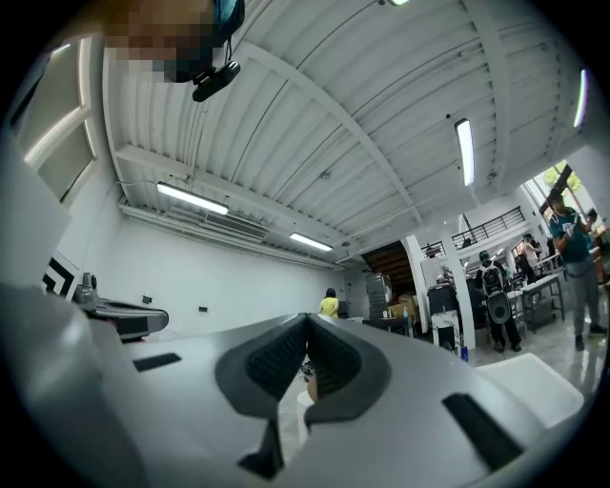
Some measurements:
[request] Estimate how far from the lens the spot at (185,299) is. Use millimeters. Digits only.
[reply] 2265
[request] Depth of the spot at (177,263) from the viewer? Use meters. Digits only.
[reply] 2.398
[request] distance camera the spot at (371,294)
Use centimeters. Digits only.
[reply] 371.8
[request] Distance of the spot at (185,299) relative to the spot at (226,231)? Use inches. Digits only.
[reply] 65.7
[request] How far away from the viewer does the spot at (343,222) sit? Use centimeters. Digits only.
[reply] 313.9
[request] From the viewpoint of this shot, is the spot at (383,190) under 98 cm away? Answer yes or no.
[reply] No
